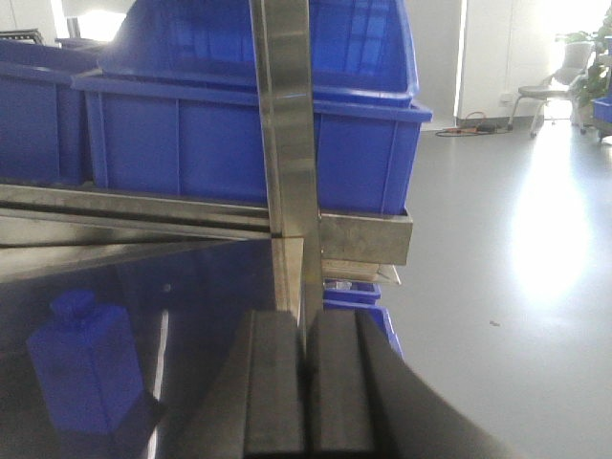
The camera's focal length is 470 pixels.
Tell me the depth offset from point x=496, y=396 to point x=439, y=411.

-46.9 inches.

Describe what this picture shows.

Large blue plastic bins sit on a metal frame beside a smooth grey floor, with a small blue block-like object at the lower left, dark gripper fingers at the bottom and a chair in the background.

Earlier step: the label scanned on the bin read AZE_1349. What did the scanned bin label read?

The scanned bin label read AZE_1349.

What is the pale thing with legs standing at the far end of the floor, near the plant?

It is a chair.

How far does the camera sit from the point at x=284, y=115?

21.3 inches.

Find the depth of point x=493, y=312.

63.1 inches.

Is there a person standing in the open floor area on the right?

No, nobody is standing there.

